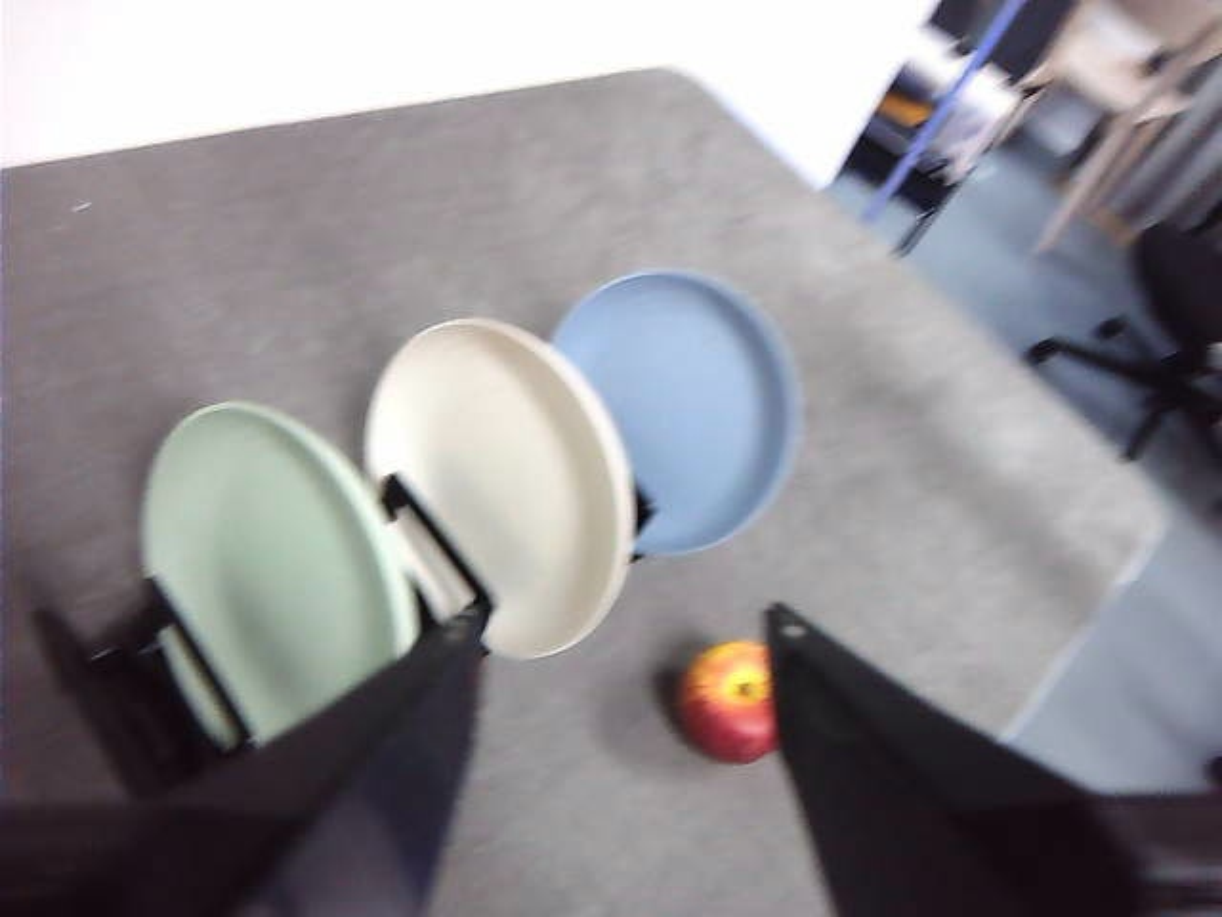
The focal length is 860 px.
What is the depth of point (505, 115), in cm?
91.2
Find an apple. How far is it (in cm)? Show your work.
Location: (728, 717)
Edges: (719, 644), (731, 760)
Span in the image = √((731 - 719)² + (760 - 644)²) = 117 px
Real span ≈ 6.9 cm
Depth = focal length × real span / span in the image = 860 × 6.9 / 117 = 50.7 cm
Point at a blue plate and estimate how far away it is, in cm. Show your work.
Location: (690, 367)
Edges: (642, 274), (743, 525)
Span in the image = √((743 - 642)² + (525 - 274)²) = 271 px
Real span ≈ 18.9 cm
Depth = focal length × real span / span in the image = 860 × 18.9 / 271 = 60.0 cm
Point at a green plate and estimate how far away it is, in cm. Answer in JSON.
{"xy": [270, 553], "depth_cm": 44.7}
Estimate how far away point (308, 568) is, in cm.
43.6
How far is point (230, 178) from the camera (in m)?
0.728
